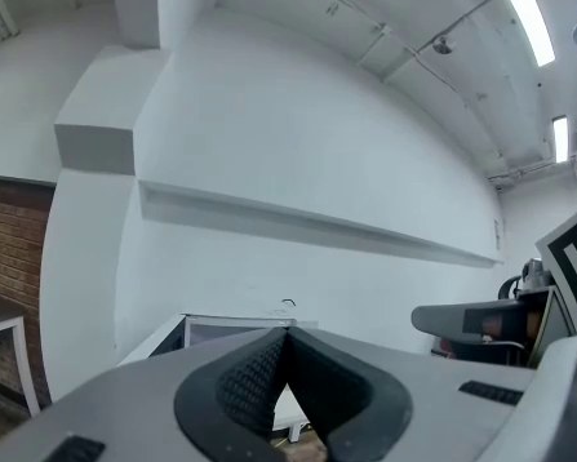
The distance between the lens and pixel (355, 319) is 49 inches.
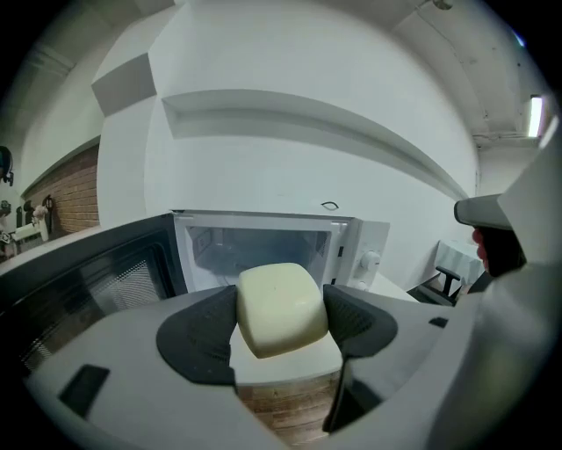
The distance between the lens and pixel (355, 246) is 9 inches.
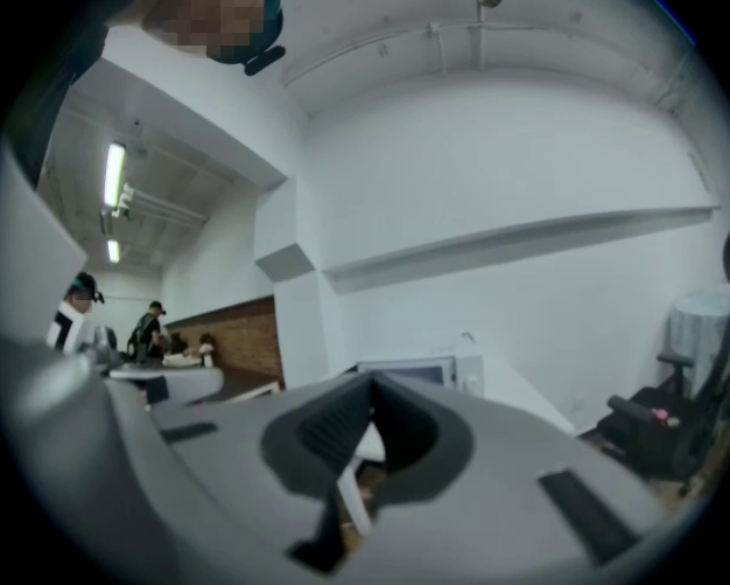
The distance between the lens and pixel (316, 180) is 45 inches.
